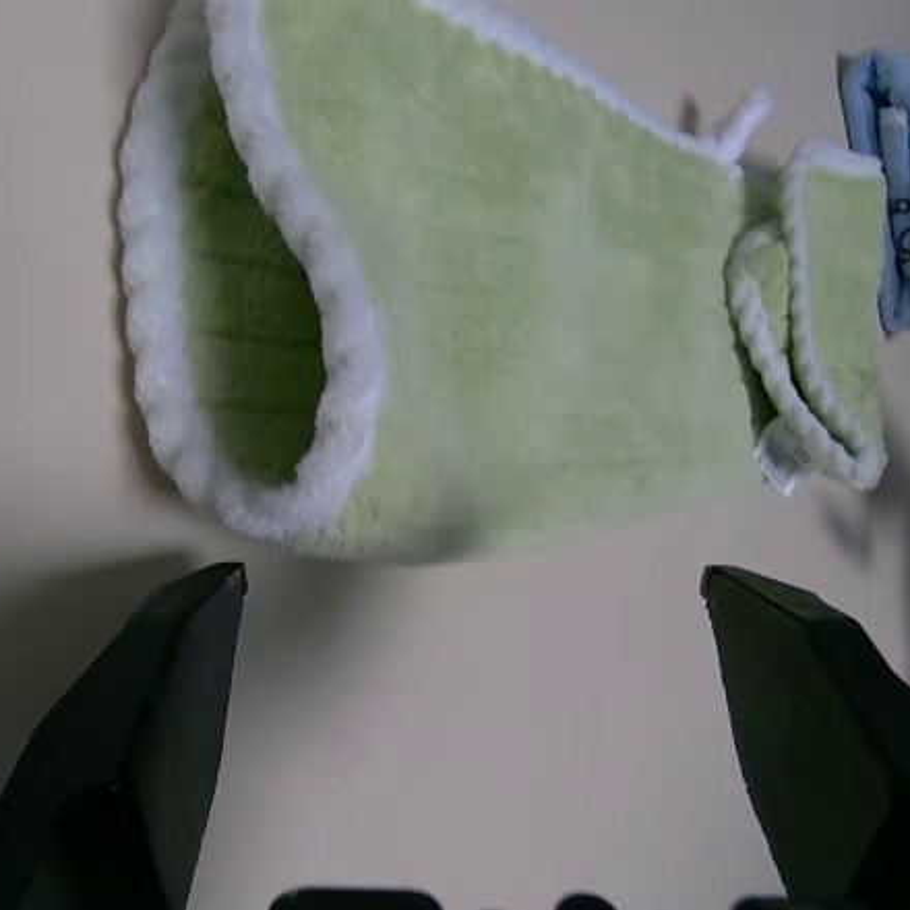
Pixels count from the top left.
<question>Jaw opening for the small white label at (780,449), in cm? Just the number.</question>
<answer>1.7</answer>
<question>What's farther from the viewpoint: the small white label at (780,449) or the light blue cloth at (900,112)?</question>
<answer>light blue cloth</answer>
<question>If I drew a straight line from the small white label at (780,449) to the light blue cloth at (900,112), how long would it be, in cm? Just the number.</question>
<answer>30.8</answer>
